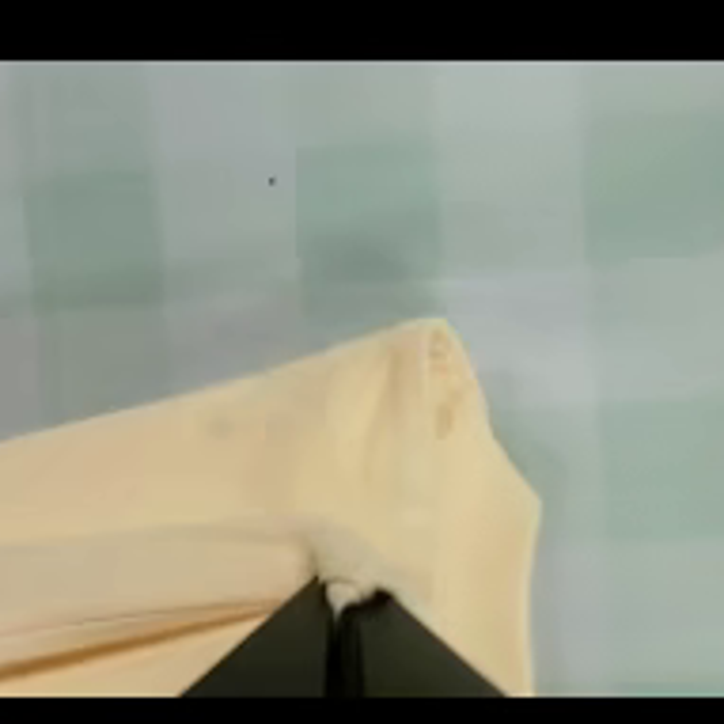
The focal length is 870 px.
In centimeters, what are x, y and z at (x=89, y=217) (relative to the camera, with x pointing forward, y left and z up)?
(24.7, 7.7, 4.1)

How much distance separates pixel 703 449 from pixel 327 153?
0.130m

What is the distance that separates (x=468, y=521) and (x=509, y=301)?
0.061m

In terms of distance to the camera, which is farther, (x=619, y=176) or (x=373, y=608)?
(x=619, y=176)

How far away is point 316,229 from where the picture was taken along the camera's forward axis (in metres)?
0.244

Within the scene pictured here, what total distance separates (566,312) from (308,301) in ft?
0.231

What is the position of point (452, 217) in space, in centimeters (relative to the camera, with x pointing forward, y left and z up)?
(24.2, -2.5, 3.9)

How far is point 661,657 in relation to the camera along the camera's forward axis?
235mm

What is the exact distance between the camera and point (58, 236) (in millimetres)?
247

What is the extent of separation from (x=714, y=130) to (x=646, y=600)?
12.7cm

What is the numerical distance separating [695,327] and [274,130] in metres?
0.126

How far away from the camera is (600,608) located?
9.27 inches

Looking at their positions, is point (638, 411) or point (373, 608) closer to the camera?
point (373, 608)

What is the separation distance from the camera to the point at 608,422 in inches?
9.34

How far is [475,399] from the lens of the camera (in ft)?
0.786

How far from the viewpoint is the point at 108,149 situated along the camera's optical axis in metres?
0.247

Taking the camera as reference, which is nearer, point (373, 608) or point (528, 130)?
point (373, 608)

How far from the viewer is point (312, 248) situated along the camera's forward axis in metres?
0.244

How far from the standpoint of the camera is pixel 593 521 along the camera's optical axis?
0.235 meters

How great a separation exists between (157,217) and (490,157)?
0.307 feet

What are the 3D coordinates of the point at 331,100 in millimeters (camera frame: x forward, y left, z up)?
(244, 8, 72)
